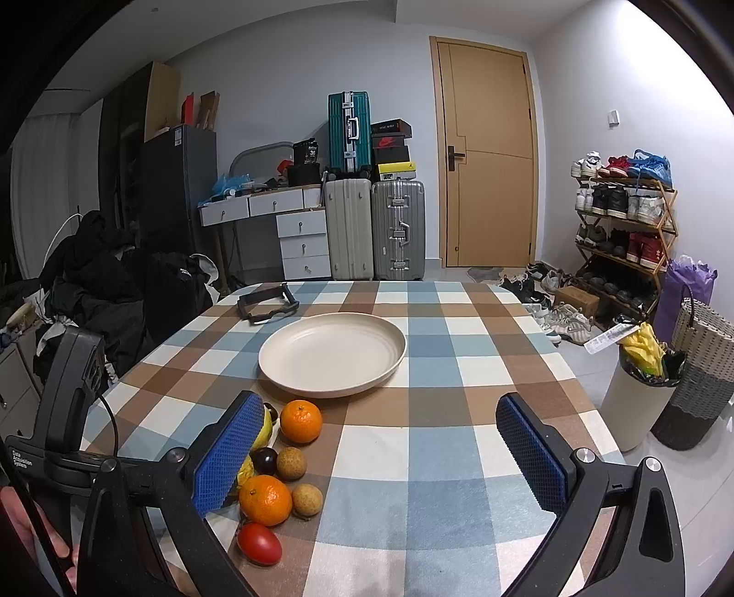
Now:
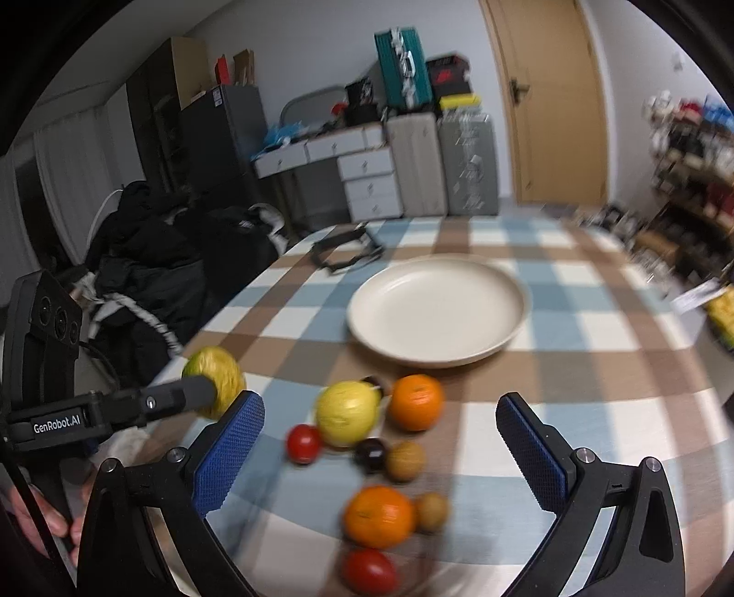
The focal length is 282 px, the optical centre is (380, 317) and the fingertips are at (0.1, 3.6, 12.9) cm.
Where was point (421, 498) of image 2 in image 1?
[298, 486]
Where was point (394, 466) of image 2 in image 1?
[281, 468]
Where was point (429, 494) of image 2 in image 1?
[304, 484]
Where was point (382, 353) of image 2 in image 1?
[283, 386]
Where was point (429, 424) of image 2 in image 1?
[311, 438]
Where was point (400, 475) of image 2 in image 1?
[285, 475]
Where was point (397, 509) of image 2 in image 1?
[278, 491]
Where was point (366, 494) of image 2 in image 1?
[254, 478]
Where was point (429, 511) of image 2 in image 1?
[305, 499]
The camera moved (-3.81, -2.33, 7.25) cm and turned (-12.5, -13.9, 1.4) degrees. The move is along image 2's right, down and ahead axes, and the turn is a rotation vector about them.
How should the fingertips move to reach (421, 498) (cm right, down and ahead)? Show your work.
Match in image 1: (298, 486)
Lens distortion: large, but it has little effect on this depth
With the camera's turn undone = (298, 486) rotated by (12.5, 13.9, -1.4) degrees = (376, 407)
Shift in y = 407 - 498 = -91 px
Pixels from centre = 407 - 317 = 90 px
Depth = (focal length * move down - pixels from centre * move ahead) / shift = (282 * (-2.33) - 90 * 7.25) / (-91) = (-657.06 - 652.5) / (-91) = -1309.56 / (-91) = 14.4 cm
Right of the camera ≈ 2.5 cm
Down from the camera ≈ 10.9 cm
From the fingertips = (right, down, depth) - fingertips = (2.5, 10.9, 14.4) - (0.1, 3.6, 12.9) = (2.4, 7.3, 1.5) cm
Between the fingers? no
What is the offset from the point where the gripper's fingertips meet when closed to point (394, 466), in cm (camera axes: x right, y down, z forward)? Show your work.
Match in image 1: (281, 468)
Lens distortion: too large to triangulate
Depth by eye ≈ 17.2 cm
Right of the camera ≈ 1.0 cm
Down from the camera ≈ 10.0 cm
From the fingertips = (right, down, depth) - fingertips = (1.0, 10.0, 17.2) - (0.1, 3.6, 12.9) = (0.9, 6.4, 4.3) cm
Between the fingers? no
